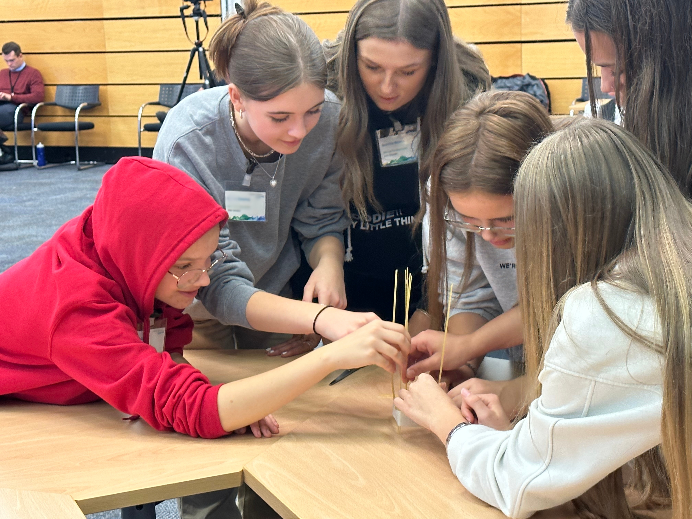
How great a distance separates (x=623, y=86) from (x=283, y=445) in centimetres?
92

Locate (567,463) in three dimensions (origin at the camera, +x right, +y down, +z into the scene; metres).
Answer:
(0.29, 0.27, 0.89)

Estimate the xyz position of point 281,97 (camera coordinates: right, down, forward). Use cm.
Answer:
(-14, -34, 145)

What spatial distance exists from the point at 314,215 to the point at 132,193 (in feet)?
1.87

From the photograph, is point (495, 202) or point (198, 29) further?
point (198, 29)

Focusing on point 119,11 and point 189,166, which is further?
point 119,11

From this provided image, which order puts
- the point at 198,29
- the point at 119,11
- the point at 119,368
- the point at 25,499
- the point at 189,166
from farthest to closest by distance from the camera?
the point at 119,11
the point at 198,29
the point at 189,166
the point at 119,368
the point at 25,499

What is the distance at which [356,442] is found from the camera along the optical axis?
1.19 meters

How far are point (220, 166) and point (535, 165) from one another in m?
0.86

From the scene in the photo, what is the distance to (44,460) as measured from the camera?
3.68ft

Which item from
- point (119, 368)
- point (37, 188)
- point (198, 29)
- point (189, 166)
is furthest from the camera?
point (37, 188)

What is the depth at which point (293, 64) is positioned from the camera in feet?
4.74

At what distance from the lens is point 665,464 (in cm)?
94

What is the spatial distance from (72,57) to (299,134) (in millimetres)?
8107

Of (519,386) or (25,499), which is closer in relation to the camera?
(25,499)

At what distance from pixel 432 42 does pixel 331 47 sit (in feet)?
0.96

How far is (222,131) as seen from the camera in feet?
5.21

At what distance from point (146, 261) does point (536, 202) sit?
0.71 meters

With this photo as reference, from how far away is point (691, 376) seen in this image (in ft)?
2.63

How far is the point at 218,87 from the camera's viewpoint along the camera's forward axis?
166 cm

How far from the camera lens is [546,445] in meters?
0.90

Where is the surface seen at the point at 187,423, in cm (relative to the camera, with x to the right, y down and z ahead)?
(-28, 29, 119)

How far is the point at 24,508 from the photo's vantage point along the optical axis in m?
0.98
